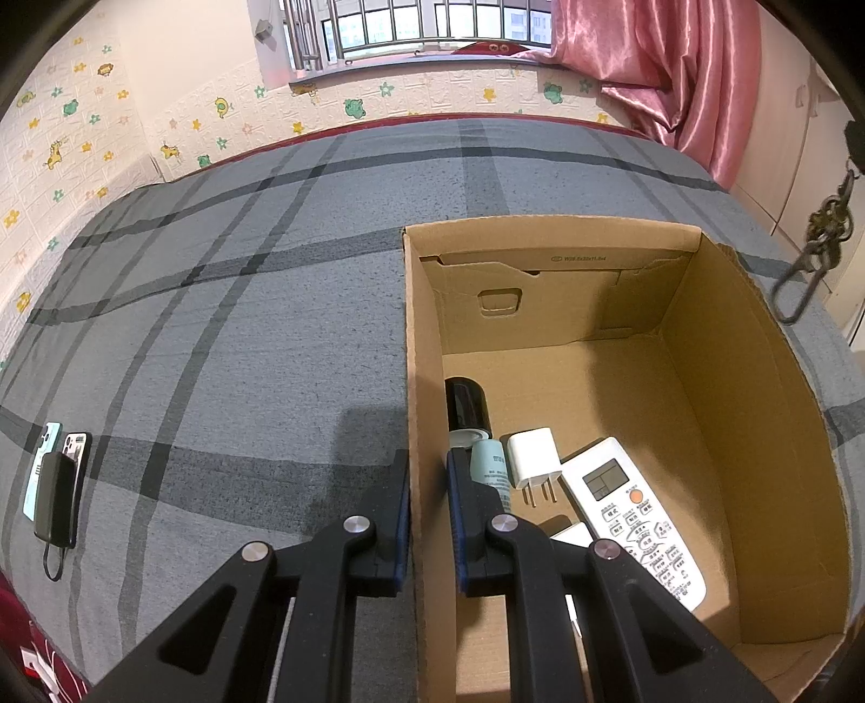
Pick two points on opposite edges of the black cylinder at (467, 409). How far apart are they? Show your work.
Real size ≈ 4.1 cm
Opposite edges: (463, 377), (471, 441)
Size in pixels = √((471 - 463)² + (441 - 377)²) = 64 px
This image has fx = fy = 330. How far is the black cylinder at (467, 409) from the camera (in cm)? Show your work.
Depth = focal length × real size / size in pixels = 330 × 4.1 / 64 = 21.1 cm
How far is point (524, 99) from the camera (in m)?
0.835
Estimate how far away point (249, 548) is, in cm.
6.4
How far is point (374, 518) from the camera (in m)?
0.082
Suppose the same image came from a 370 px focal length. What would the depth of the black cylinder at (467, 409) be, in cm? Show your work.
Depth = focal length × real size / size in pixels = 370 × 4.1 / 64 = 23.7 cm
